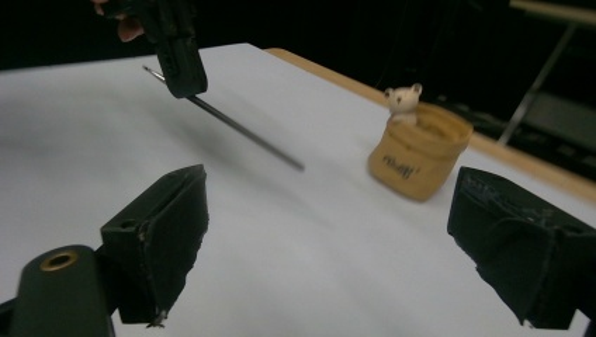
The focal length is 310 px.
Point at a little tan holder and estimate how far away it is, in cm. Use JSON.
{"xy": [415, 155], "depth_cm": 28.7}
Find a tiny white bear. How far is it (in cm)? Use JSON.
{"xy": [402, 96], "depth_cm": 28.0}
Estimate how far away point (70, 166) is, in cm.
30.3
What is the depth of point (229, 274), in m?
0.228
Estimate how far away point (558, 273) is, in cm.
6.1
